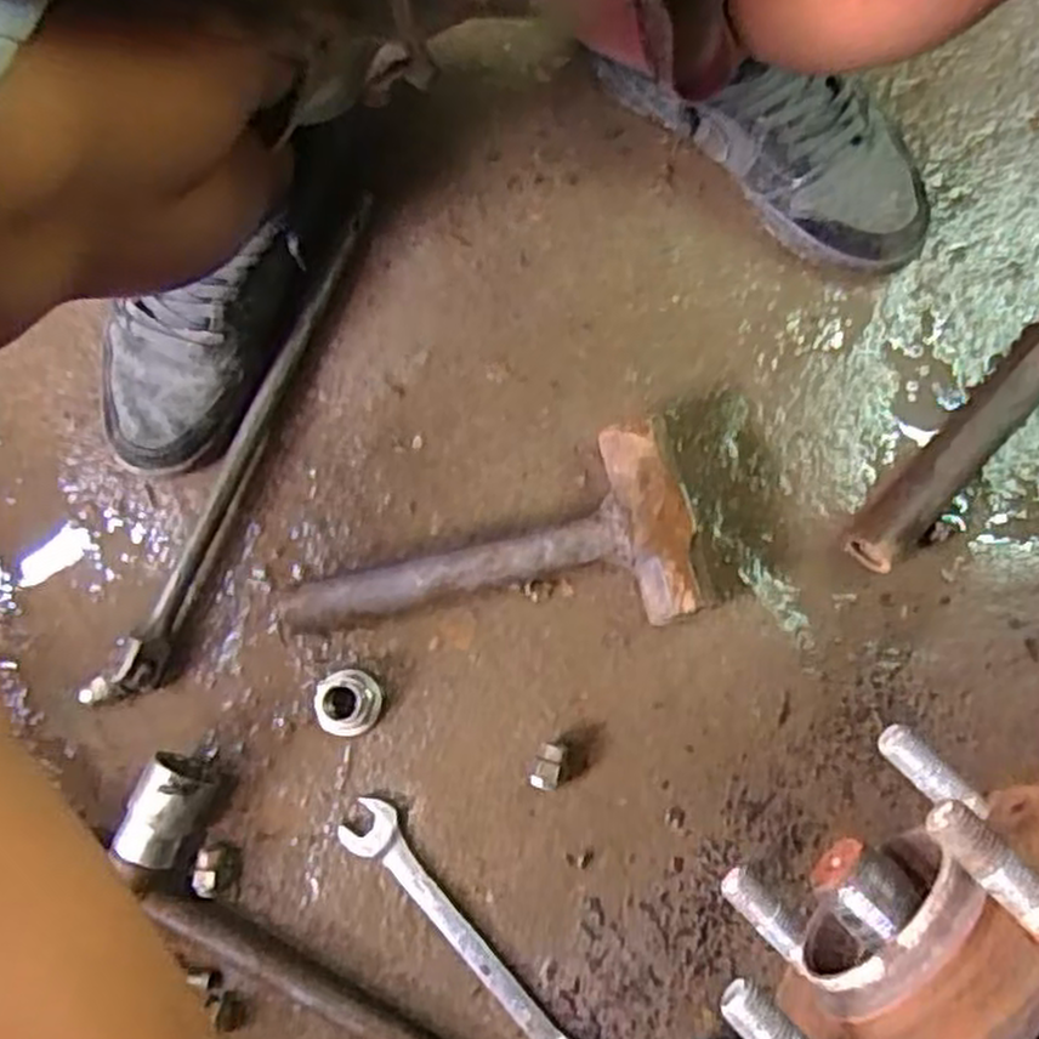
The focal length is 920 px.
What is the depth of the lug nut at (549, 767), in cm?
56.6
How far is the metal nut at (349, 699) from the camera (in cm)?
58.0
